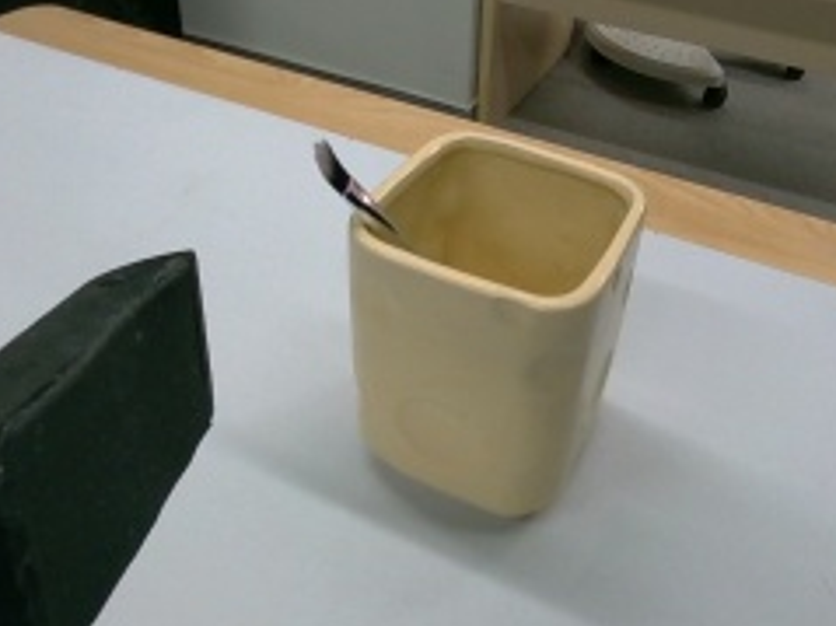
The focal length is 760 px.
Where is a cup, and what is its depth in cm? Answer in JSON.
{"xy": [484, 295], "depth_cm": 21.0}
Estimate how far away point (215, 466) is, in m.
0.284
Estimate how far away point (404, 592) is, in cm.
25.0
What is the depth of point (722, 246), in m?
0.446
